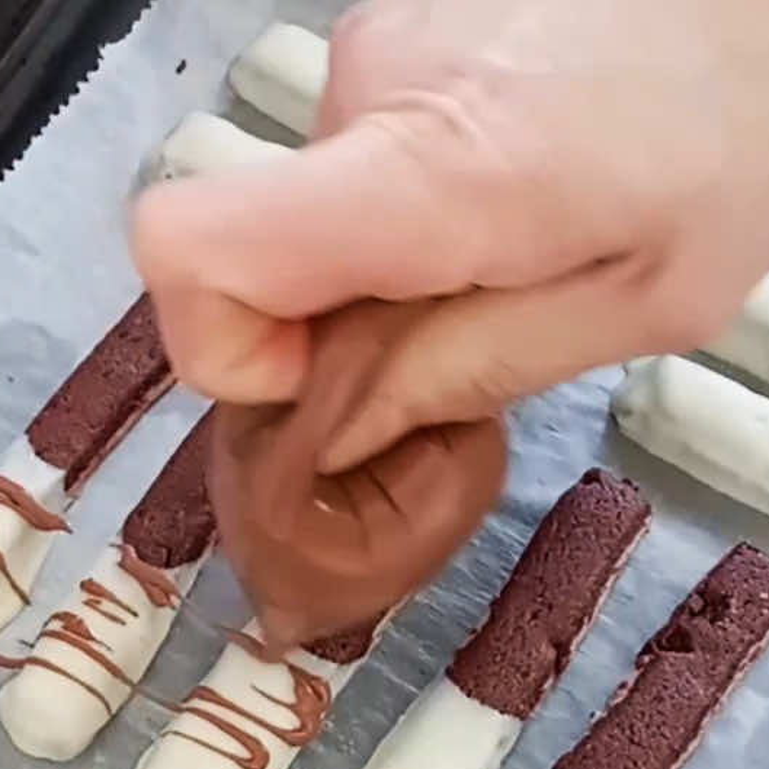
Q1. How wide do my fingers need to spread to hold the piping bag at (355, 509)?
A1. about 0.050 m

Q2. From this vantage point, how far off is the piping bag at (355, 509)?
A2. about 0.567 m

